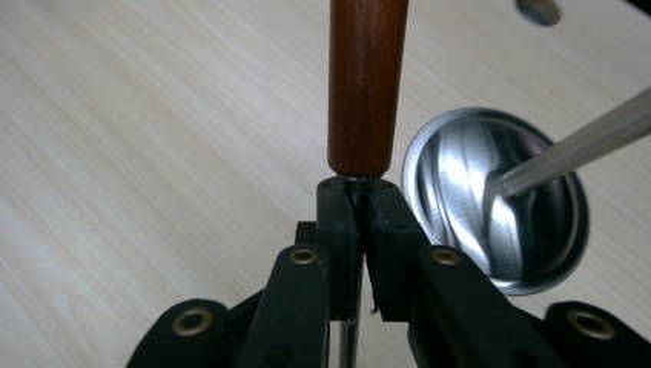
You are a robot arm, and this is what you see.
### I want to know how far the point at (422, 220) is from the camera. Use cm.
23.6cm

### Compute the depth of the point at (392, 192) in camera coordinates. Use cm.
9.3cm

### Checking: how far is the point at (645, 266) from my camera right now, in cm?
25.1cm

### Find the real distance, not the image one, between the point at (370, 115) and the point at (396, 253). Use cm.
3.3cm

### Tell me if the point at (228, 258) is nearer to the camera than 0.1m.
no

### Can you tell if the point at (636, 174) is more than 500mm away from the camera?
no

